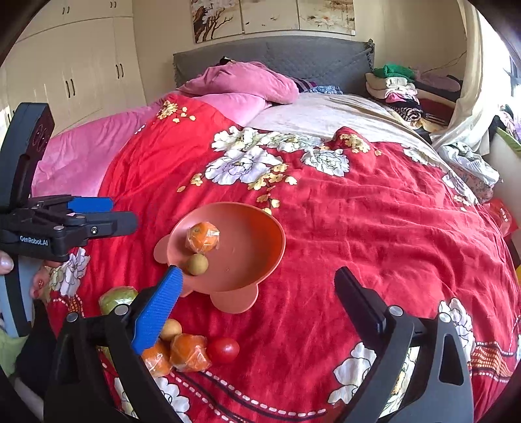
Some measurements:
closest to lens, the red fruit @ (223,350) or the red floral bedspread @ (377,207): The red fruit
width across the orange @ (203,235): 0.041 metres
